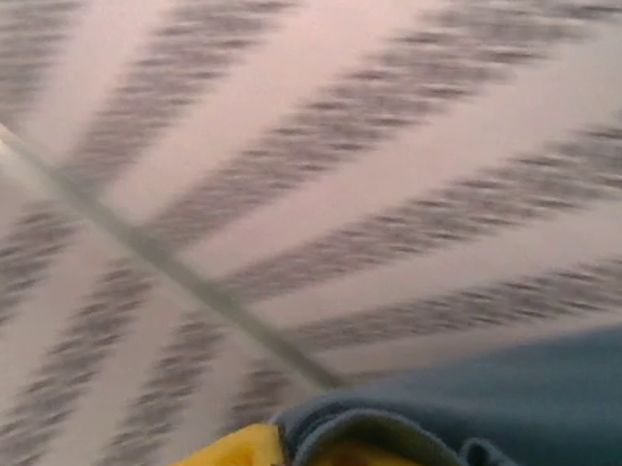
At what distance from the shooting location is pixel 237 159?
2.112 feet

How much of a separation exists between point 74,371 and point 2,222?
0.722ft

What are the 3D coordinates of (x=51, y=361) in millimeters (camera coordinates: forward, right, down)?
(801, -342, 169)

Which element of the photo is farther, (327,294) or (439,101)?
(327,294)

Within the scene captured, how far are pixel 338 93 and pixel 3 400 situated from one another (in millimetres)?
579

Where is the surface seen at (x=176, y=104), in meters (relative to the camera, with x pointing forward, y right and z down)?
(0.610, -0.134, -0.128)

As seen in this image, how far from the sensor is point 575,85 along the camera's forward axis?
1.342 ft

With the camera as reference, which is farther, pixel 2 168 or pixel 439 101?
pixel 2 168

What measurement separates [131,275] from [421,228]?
1.533 feet

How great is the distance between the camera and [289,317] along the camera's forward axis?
3.002 feet

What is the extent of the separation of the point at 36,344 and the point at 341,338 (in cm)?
41.4

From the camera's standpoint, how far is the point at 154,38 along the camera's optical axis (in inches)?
21.55

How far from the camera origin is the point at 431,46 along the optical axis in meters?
0.433

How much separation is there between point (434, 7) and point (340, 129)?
0.515ft

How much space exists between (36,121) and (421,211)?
489 mm

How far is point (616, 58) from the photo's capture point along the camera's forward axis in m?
0.382

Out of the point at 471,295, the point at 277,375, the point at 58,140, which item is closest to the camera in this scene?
the point at 471,295

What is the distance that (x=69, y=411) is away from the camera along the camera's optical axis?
80.1 centimetres

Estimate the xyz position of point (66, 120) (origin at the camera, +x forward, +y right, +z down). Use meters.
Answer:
(0.723, -0.290, -0.135)

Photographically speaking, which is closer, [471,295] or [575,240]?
[575,240]

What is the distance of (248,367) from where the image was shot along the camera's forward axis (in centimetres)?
96.1

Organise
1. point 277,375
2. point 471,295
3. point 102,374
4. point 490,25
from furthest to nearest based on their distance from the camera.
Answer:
point 277,375
point 102,374
point 471,295
point 490,25

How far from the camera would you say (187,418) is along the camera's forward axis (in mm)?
890
